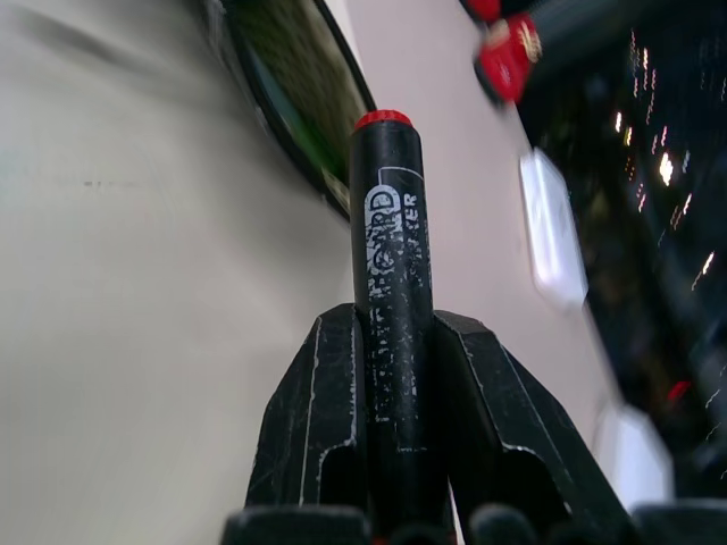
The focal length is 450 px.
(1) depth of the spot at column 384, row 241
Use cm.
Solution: 9.4
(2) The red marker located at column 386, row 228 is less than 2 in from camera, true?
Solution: nope
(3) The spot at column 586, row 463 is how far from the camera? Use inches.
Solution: 2.3
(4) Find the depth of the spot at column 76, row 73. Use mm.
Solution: 167
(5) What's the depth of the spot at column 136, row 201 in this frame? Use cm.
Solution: 16.9
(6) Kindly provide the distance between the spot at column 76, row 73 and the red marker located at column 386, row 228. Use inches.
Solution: 5.8
